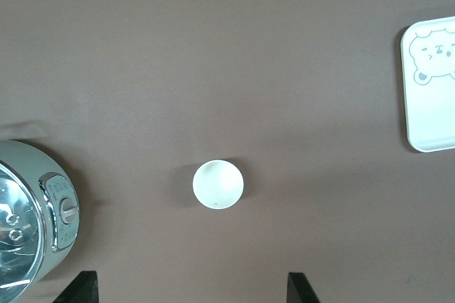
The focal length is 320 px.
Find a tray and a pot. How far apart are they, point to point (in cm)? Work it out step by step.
Tray: at (439, 46), depth ≈ 54.8 cm
Pot: at (12, 205), depth ≈ 51.8 cm
Gap in the image plane ≈ 76.4 cm
Depth gap = 54.8 - 51.8 = 3.0 cm
Total distance = sqrt(gap in the image plane^2 + depth gap^2) = sqrt(76.4^2 + 3.0^2) = 76.5 cm
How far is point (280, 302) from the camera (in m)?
0.607
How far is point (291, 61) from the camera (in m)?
0.552
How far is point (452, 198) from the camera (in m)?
0.584
